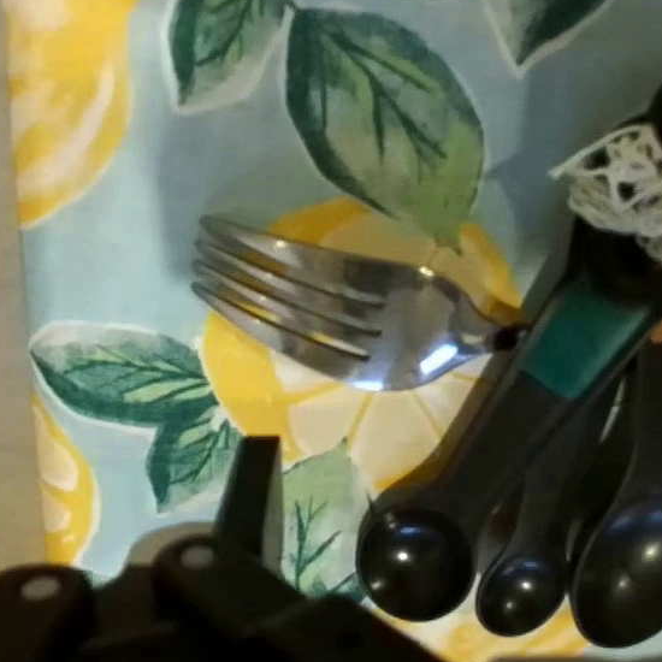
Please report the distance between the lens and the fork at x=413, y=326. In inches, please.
7.5
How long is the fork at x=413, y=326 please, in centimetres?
6.8
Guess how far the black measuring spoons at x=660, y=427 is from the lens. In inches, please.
7.9
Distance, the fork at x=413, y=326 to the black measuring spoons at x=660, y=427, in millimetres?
62
